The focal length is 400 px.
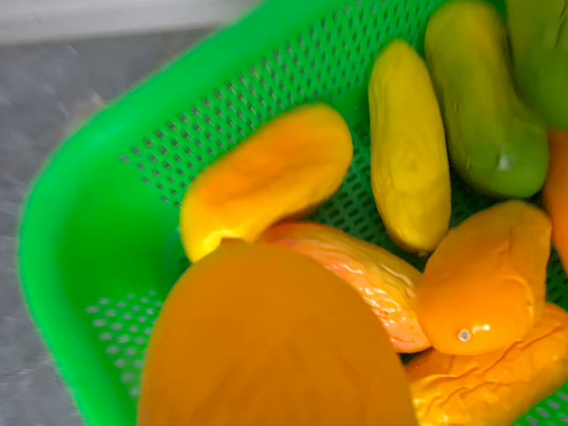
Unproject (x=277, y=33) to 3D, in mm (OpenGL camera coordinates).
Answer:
(-3, 79, -202)

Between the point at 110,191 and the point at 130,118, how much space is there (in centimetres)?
3.6

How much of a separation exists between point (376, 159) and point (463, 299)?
0.089 m

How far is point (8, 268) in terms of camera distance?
0.278 metres

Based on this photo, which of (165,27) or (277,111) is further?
(165,27)

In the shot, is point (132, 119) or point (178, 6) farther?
point (178, 6)

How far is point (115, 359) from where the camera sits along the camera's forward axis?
18.7 cm

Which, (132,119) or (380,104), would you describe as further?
(380,104)

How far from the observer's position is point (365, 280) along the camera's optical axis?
0.211 m

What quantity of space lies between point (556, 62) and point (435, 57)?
6.3cm

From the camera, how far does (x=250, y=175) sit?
0.222 metres

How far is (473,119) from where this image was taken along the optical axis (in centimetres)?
22.9

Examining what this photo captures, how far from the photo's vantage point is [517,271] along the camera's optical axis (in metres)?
0.189

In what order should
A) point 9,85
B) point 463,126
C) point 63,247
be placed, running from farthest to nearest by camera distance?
point 9,85, point 463,126, point 63,247

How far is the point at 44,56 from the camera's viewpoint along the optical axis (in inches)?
12.16

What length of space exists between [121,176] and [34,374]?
159mm

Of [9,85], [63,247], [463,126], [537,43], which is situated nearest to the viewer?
[63,247]

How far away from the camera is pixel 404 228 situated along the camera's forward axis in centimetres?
22.5

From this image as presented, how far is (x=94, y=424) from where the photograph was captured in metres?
0.171

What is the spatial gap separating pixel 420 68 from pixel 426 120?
0.031 metres

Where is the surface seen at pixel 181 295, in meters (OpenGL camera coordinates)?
(-0.021, -0.016, -0.081)

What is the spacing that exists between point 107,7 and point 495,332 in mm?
334

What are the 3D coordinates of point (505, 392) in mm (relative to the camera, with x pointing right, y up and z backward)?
(113, -86, -196)
